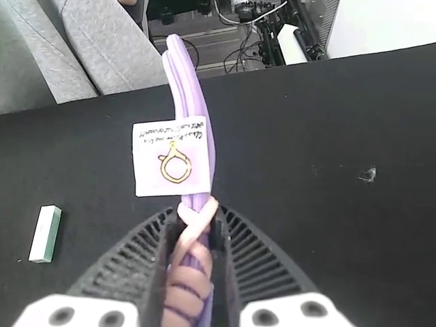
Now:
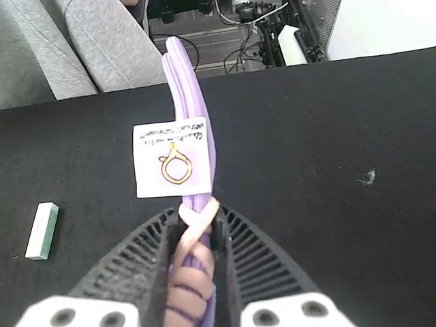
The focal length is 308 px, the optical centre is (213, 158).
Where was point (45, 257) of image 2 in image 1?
[49, 260]
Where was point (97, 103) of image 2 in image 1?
[97, 105]
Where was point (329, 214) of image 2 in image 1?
[331, 212]
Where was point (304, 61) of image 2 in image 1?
[304, 60]
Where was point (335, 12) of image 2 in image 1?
[334, 10]
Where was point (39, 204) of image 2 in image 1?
[42, 207]
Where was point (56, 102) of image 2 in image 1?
[56, 106]
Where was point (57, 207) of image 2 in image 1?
[60, 210]
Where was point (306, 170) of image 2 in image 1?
[307, 169]
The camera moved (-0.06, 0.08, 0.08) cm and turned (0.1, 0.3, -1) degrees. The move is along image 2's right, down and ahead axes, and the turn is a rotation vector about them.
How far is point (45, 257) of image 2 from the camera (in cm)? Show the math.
Same point in image 1: (49, 260)
Lens distortion: small
With the camera's turn undone = (49, 260) rotated by (-0.1, -0.3, 1) degrees = (45, 258)
Disparity in y = 258 − 257 = 1 px, too small to triangulate
Estimated depth ≈ 34.0 cm
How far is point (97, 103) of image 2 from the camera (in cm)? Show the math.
Same point in image 1: (97, 105)
Lens distortion: small
With the camera's turn undone = (97, 105) rotated by (-0.1, -0.3, 1) degrees = (96, 103)
Disparity in x = 96 − 97 = -1 px, too small to triangulate
Estimated depth ≈ 42.9 cm
